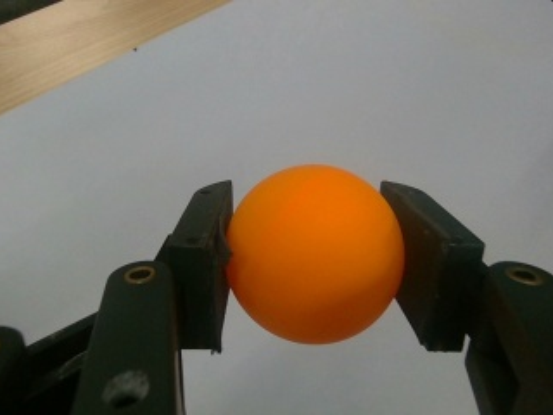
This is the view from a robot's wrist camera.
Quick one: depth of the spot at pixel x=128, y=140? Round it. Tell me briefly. The depth is 0.26 m.
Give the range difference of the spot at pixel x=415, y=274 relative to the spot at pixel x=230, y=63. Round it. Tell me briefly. Looks like -0.22 m.
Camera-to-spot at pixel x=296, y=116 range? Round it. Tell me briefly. The camera is 0.29 m from the spot at pixel x=296, y=116.
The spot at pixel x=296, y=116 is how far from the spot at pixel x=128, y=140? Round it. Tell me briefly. Around 0.12 m, point to point.
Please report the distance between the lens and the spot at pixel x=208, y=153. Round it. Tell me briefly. Approximately 0.26 m.
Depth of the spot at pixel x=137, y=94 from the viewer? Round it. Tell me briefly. 0.28 m or so.
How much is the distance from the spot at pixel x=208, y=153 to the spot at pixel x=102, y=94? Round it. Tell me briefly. It comes to 0.09 m.
